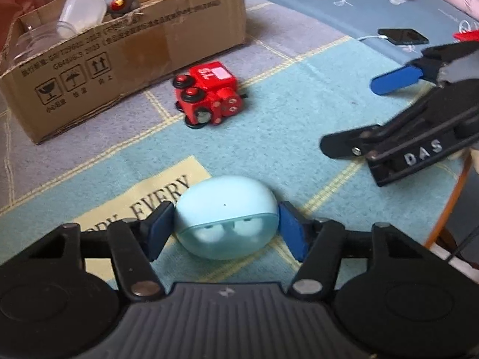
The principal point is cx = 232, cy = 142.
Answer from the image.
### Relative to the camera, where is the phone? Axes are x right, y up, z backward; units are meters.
[0.441, 0.274, -0.575]

